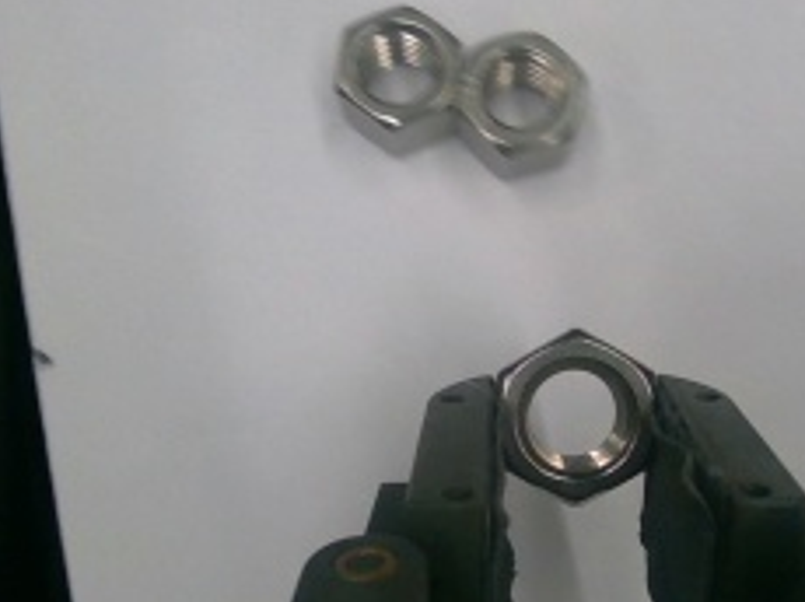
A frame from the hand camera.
### Give your best guess for how wide the hex nut located at (519, 64) is. In meters, please.
0.022m

### How far does the hex nut located at (519, 64) lie from the point of view of this shot in meters?
0.136m

